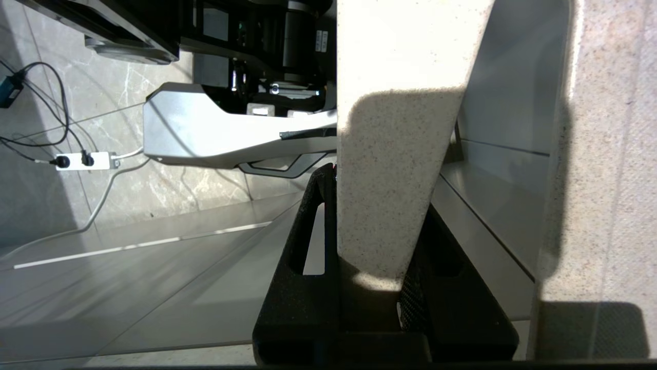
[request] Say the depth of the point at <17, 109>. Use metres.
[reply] I'd say 1.093 m.
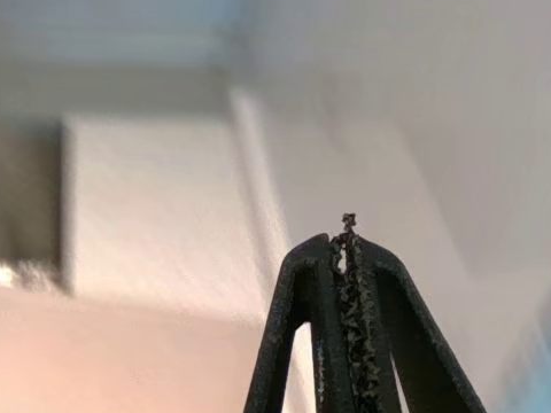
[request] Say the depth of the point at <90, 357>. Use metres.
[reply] I'd say 0.532 m.
